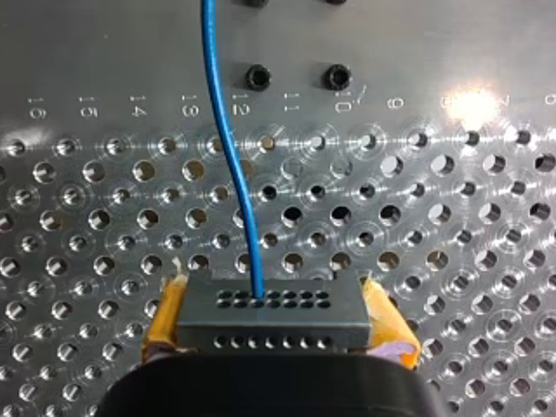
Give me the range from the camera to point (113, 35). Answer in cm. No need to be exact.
Approx. 20 cm

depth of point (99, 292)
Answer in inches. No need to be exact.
Approx. 9 in

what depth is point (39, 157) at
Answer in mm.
Approx. 210 mm

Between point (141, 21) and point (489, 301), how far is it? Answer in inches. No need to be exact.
Approx. 7 in

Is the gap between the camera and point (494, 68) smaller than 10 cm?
No

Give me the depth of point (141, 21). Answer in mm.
Approx. 199 mm

